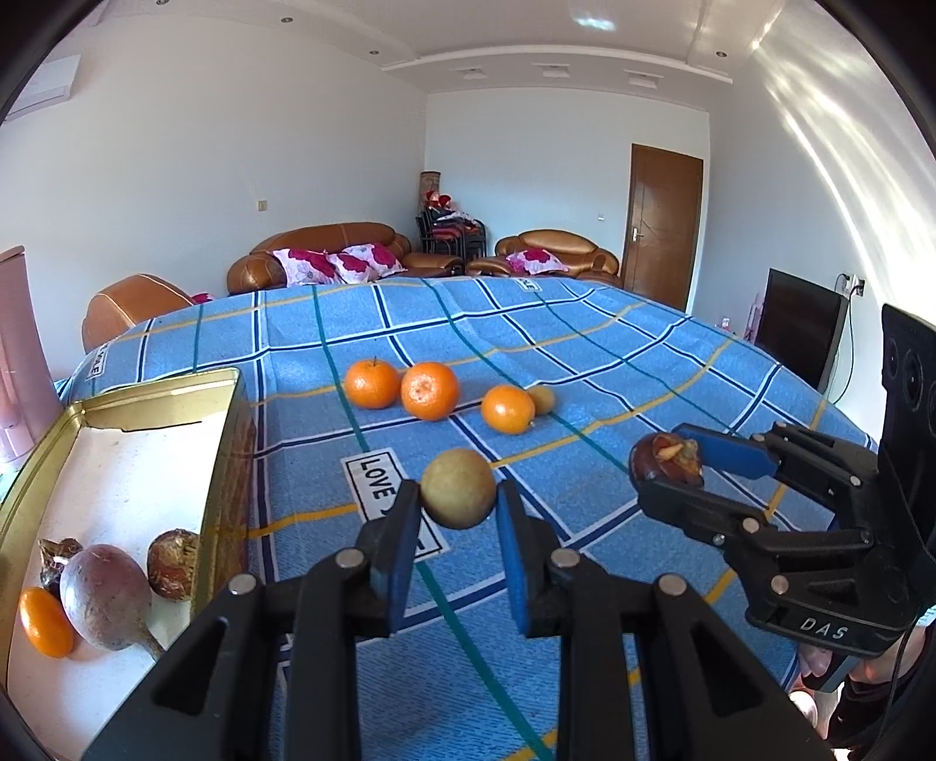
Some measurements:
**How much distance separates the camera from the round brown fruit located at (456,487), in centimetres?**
10.8 centimetres

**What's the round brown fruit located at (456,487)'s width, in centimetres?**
2.4 centimetres

